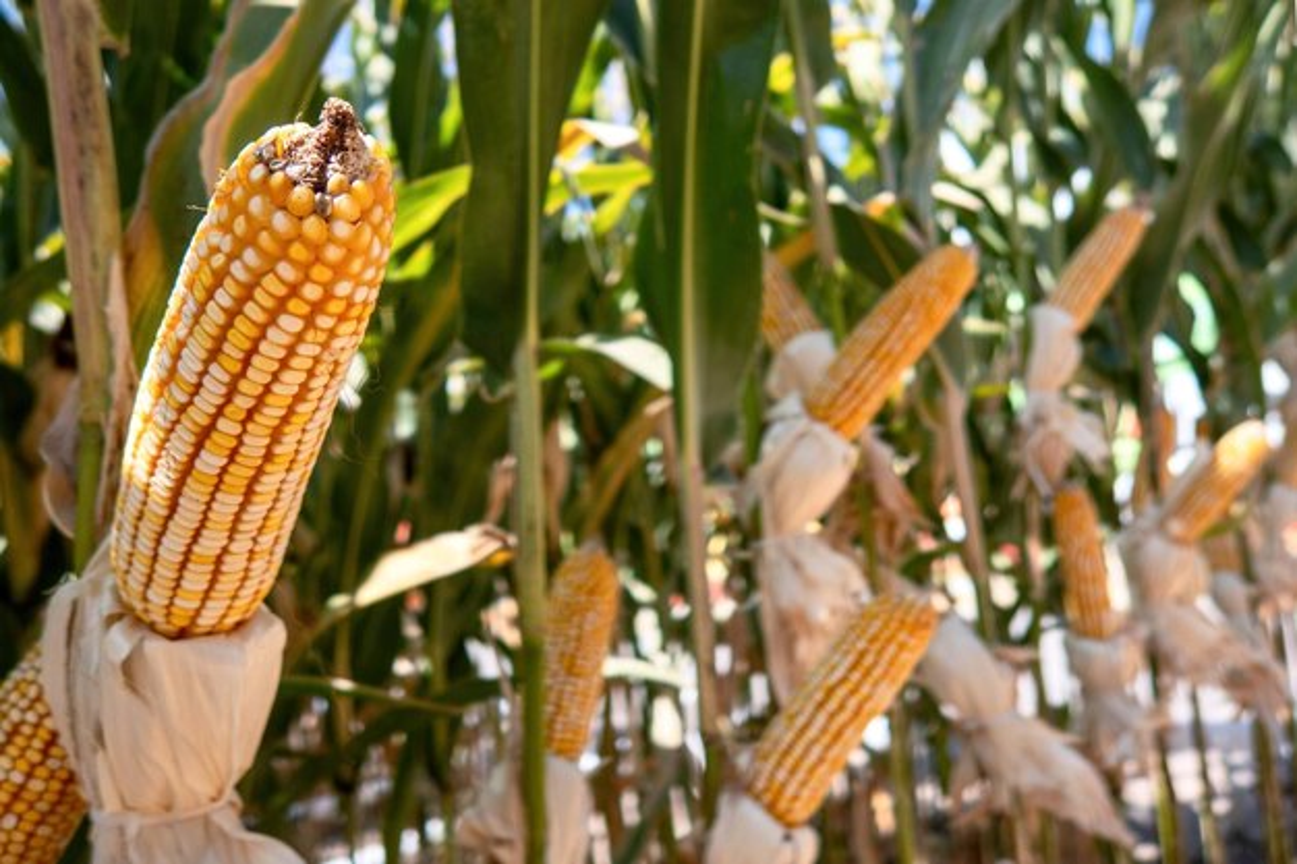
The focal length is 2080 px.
what is distance of the corn husk located at column 1010, row 742 to the camera
Use inches. 50.6 in
At what distance from the camera does the point at column 1221, row 90 appear, in inches? 60.2 in
So how far away from us is the point at column 496, row 280 in this picture, in inches? 41.6 in
Find the depth of the point at column 208, row 533. Use inches. 30.3 in
